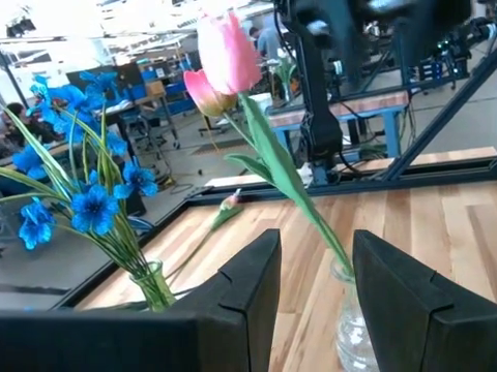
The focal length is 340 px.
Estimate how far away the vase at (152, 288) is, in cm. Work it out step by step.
Physical size ≈ 2.8 cm
Opposite edges: (143, 294), (166, 281)
Size in pixels = √((166 - 143)² + (294 - 281)²) = 26 px
Depth = focal length × physical size / size in pixels = 340 × 2.8 / 26 = 36.6 cm
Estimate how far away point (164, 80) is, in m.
5.322
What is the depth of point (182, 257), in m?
0.652
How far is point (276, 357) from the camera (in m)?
0.381
